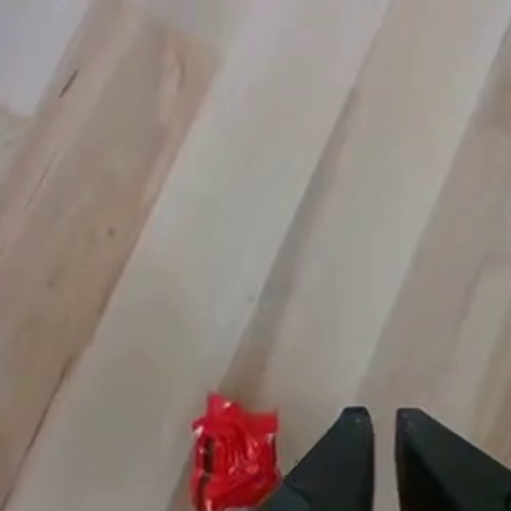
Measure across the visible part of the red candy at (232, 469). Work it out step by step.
Physical size ≈ 2.8 cm
Edge pixels: (192, 469), (278, 469)
Apparent size = 278 - 192 = 86 px
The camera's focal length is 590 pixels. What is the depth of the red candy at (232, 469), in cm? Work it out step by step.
Depth = focal length · physical size / apparent size = 590 · 2.8 / 86 = 19.2 cm
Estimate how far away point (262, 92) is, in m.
0.199
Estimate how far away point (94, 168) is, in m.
0.183
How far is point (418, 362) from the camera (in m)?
0.218
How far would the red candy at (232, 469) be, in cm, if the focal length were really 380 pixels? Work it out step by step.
Depth = focal length · physical size / apparent size = 380 · 2.8 / 86 = 12.4 cm
